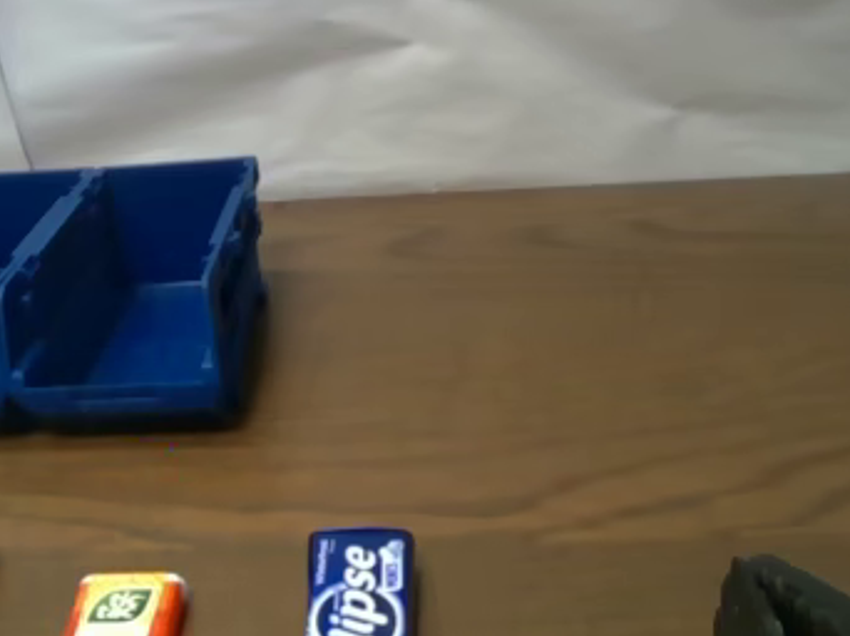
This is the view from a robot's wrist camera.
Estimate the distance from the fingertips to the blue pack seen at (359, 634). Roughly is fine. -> 17cm
